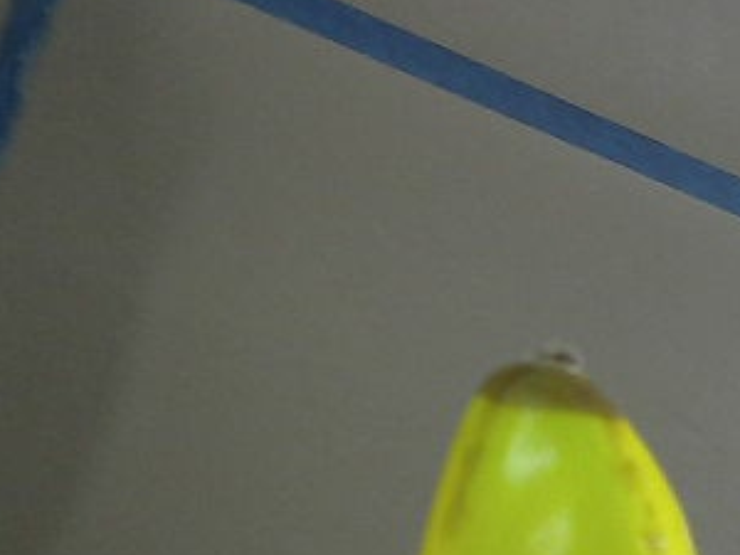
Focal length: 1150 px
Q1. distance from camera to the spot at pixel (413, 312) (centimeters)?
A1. About 29.8 centimeters.

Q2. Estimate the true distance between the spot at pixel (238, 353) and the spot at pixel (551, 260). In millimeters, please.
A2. Just about 86 millimeters.

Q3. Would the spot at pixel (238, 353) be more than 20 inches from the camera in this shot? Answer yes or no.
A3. no

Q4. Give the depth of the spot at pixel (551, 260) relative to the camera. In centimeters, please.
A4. Looks like 30.5 centimeters.

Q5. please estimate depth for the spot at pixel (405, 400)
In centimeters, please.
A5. About 29.9 centimeters.

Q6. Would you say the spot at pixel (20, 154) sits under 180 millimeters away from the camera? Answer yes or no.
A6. no

